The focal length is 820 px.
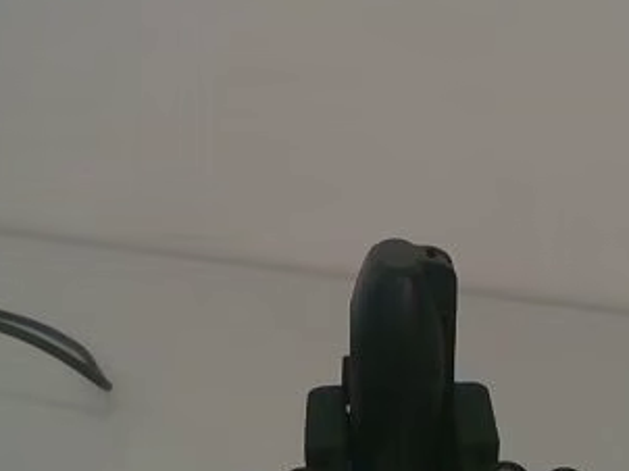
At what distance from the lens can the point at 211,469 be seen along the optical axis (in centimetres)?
37.3

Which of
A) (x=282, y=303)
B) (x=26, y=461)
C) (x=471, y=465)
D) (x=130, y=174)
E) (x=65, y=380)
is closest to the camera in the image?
(x=471, y=465)

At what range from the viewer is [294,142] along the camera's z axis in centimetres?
51.8

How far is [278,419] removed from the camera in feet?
1.32

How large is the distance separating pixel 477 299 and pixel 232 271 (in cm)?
16.3

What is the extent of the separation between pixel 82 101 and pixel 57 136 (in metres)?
0.04

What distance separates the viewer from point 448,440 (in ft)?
0.52

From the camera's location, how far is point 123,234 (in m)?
0.59

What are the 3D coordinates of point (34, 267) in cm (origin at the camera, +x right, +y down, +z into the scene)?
(-18.7, 2.2, 56.0)

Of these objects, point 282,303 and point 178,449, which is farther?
point 282,303

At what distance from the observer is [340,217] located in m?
0.53

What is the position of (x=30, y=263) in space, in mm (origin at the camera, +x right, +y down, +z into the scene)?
(-193, 19, 568)

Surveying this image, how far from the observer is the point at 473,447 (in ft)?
0.50

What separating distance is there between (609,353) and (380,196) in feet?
0.55

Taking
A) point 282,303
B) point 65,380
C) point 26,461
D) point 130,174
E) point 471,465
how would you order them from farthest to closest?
point 130,174 > point 282,303 > point 65,380 > point 26,461 > point 471,465

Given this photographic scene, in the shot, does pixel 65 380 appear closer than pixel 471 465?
No

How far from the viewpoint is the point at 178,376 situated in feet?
1.44

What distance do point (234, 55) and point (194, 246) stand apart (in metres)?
0.14

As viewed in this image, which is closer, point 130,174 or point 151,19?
point 151,19

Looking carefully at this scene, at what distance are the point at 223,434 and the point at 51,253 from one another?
24.9 cm

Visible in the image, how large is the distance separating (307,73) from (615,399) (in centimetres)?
25.4

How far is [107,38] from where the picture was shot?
52.7 cm

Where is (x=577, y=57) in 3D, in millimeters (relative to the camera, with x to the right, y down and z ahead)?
(143, -96, 439)
